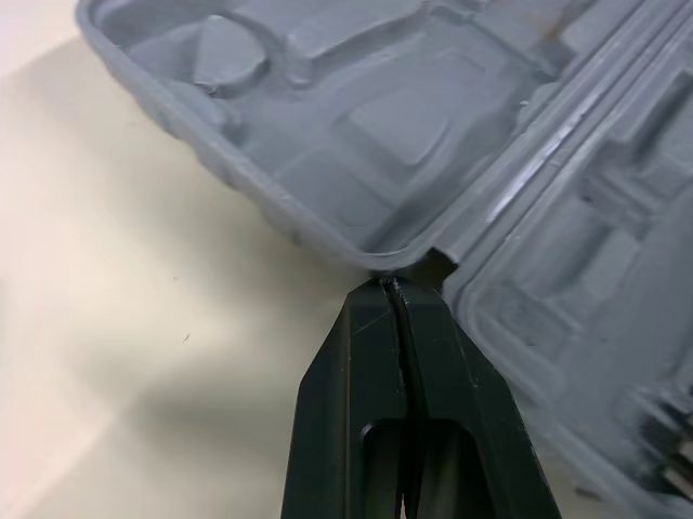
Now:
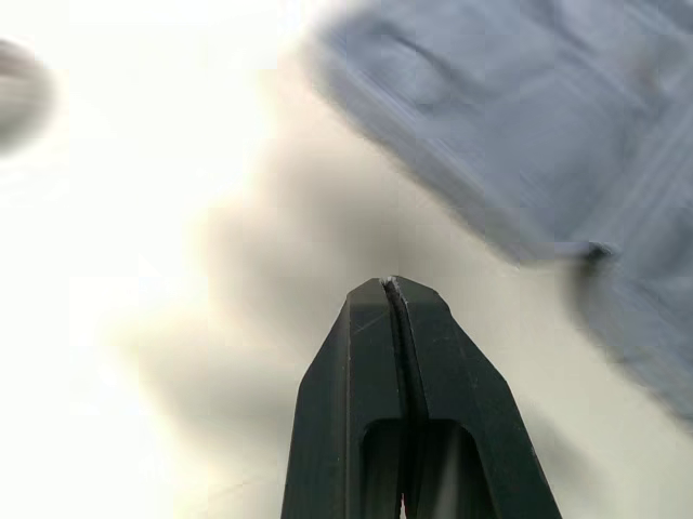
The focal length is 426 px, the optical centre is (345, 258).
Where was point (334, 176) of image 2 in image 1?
hidden
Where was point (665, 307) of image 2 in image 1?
out of view
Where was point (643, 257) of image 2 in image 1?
out of view
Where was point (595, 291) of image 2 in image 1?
out of view
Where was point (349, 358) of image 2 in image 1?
on the gripper
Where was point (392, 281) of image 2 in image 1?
on the gripper
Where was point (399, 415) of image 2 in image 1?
on the gripper
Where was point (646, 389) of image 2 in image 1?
out of view
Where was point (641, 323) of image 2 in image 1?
out of view
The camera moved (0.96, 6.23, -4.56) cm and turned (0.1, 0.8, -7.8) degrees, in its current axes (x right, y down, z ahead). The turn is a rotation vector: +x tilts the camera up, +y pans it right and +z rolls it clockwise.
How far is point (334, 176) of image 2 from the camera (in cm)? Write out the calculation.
Same point in image 1: hidden, so can't triangulate
Depth ≈ 14.6 cm
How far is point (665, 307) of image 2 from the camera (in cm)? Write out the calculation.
Same point in image 1: out of view, so can't triangulate
Depth ≈ 14.3 cm
